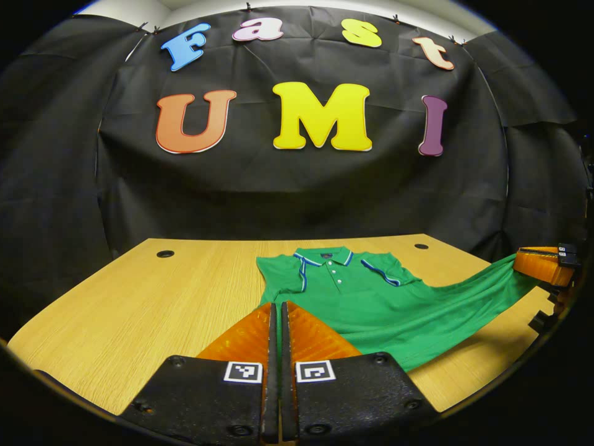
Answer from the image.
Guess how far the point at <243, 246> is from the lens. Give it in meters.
0.590

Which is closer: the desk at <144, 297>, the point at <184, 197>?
desk at <144, 297>

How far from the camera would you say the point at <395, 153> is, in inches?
24.1

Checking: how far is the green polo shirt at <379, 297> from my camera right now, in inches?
12.8

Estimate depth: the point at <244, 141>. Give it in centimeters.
60.2

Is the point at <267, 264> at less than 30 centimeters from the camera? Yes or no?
no

